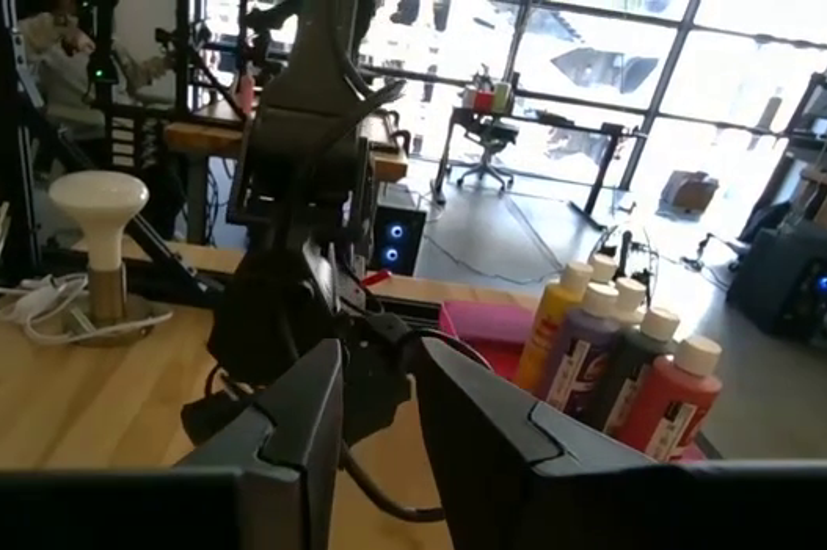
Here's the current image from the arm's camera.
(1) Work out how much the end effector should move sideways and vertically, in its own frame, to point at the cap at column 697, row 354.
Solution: 10.5 in right / 5.5 in down
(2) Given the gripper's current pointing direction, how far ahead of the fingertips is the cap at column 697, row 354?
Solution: 9.9 in
